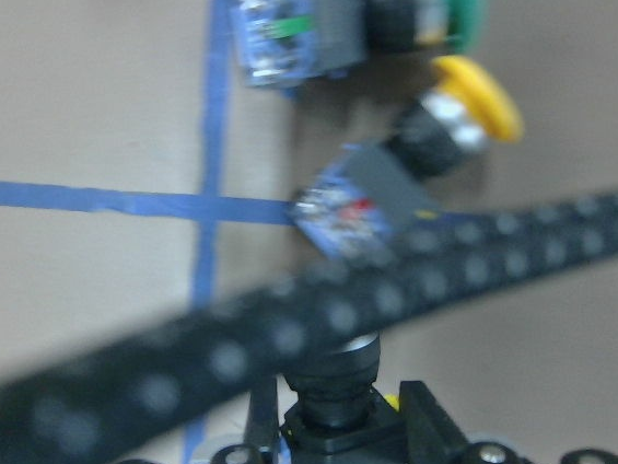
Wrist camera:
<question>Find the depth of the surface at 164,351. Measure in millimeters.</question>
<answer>97mm or so.</answer>
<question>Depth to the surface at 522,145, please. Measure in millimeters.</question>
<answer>It's about 256mm away.</answer>
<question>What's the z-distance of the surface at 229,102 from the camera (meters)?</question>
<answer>Approximately 0.243m.</answer>
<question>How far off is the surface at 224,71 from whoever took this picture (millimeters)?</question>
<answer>Maybe 239mm.</answer>
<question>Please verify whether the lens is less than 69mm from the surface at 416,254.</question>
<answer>No</answer>
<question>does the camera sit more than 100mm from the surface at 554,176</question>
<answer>Yes</answer>
